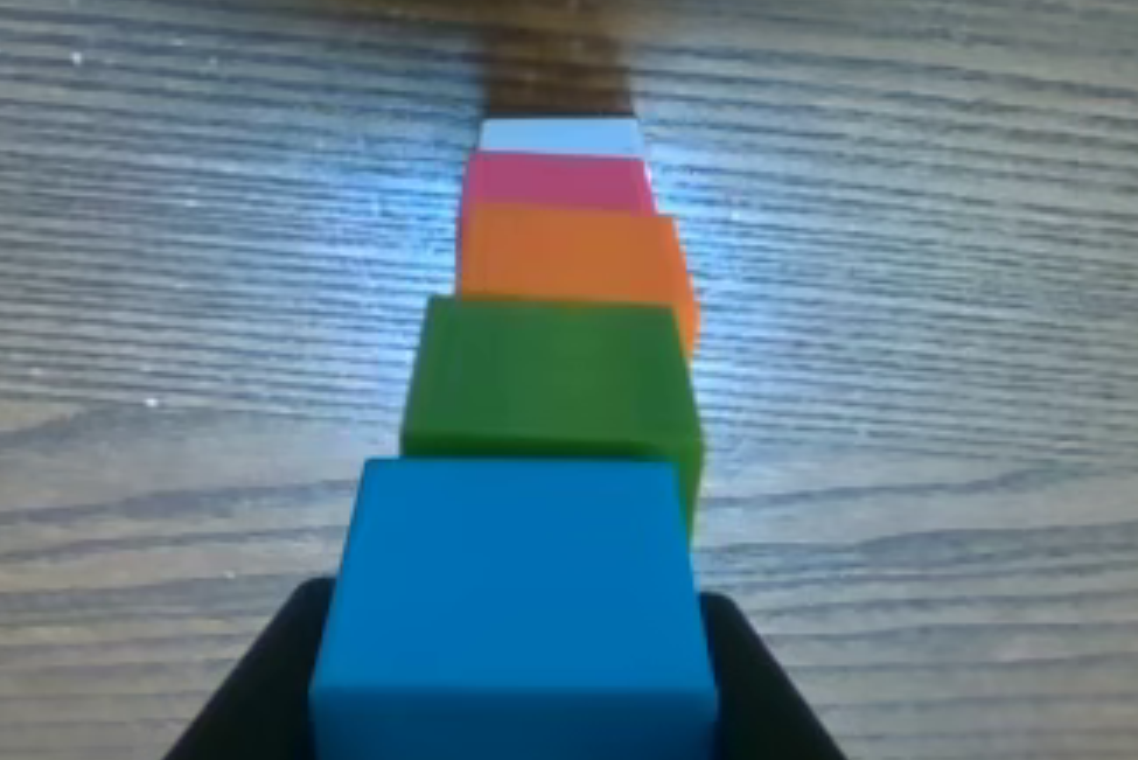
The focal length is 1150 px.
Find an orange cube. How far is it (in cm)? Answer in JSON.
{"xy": [537, 253], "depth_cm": 12.3}
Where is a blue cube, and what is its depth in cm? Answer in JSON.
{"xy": [512, 702], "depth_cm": 7.2}
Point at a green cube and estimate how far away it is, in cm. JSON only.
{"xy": [554, 380], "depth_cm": 10.2}
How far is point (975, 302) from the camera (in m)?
0.202
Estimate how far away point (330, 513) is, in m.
0.221
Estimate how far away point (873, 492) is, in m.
0.218
